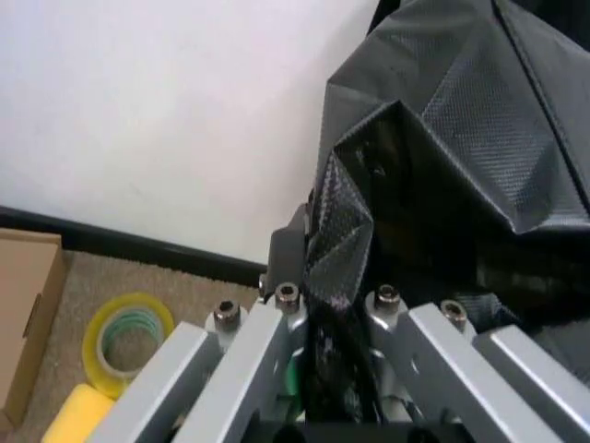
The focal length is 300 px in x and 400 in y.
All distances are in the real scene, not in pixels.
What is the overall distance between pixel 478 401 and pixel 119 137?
0.47 metres

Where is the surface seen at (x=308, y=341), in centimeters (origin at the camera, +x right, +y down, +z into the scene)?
(0.5, 2.9, 9.8)

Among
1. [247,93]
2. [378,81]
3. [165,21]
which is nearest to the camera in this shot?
[378,81]

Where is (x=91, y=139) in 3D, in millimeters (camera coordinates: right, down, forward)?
(-281, -87, 414)

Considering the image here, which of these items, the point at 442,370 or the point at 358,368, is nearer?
the point at 442,370

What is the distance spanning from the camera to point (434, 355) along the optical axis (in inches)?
2.84

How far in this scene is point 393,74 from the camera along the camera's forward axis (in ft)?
0.38

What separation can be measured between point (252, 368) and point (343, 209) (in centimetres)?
5.4

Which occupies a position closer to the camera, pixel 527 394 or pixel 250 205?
pixel 527 394

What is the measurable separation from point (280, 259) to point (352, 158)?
0.04 m

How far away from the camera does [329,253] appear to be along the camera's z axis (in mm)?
104

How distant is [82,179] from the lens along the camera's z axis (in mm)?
448

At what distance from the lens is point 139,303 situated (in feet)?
1.55

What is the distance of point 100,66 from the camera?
1.188 feet

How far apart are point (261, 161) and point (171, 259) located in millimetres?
233

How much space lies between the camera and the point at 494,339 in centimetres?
7.6

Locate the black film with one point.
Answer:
[442, 138]

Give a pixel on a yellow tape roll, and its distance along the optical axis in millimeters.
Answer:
[124, 337], 470 millimeters

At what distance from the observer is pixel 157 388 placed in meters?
0.07

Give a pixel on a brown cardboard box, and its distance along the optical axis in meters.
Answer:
(28, 314), 0.396 meters
